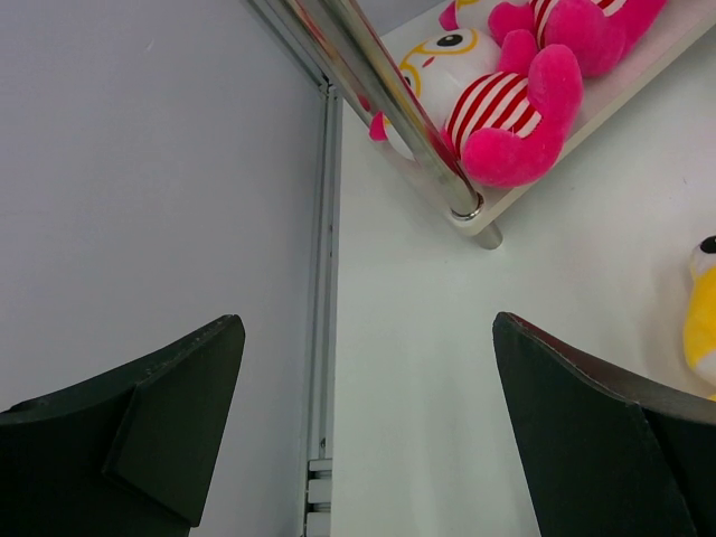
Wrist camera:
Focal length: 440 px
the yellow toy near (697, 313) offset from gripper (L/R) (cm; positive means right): +21.0
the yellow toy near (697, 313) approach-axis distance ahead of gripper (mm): 76
